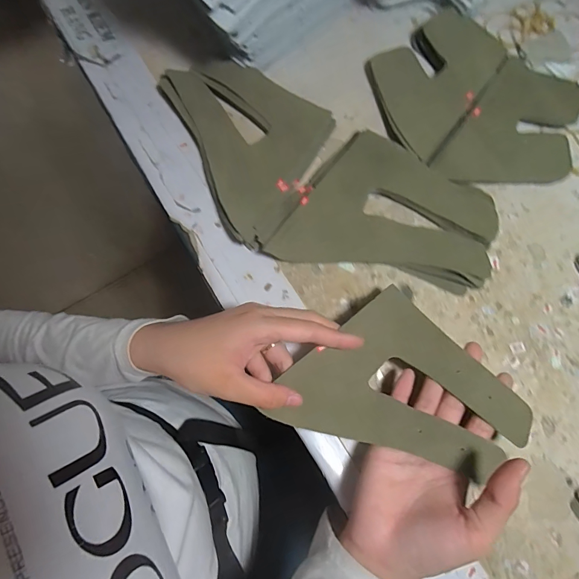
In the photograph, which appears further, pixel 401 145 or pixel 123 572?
pixel 401 145

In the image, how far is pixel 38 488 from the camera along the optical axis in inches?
6.53

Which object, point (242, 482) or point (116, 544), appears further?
point (242, 482)

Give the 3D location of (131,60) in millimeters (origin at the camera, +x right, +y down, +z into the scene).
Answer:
(-162, -233, 390)

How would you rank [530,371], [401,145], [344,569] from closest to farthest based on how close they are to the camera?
[344,569] → [530,371] → [401,145]

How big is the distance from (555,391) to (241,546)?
1.004 feet

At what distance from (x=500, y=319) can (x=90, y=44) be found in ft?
1.578

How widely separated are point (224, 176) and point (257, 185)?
3.1 cm

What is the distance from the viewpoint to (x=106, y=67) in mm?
387

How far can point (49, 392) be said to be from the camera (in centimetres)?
19.9

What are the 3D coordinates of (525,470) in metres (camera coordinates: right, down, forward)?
(0.134, 0.103, 0.210)

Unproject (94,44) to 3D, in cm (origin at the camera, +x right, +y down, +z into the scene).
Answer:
(-20.1, -25.2, 39.4)

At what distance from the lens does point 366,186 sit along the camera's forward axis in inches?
13.05

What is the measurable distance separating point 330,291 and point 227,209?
4.49 inches

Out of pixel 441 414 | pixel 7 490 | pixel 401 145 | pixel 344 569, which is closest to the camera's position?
pixel 7 490

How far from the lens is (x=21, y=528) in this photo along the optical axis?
152 millimetres

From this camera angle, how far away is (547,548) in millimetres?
266

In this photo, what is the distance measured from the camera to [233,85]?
0.364m

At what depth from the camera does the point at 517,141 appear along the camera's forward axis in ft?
1.151

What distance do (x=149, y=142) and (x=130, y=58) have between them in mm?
103

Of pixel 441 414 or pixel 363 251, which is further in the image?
pixel 363 251

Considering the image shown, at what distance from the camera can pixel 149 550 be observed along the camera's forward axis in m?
0.191

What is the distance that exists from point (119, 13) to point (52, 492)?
473 millimetres
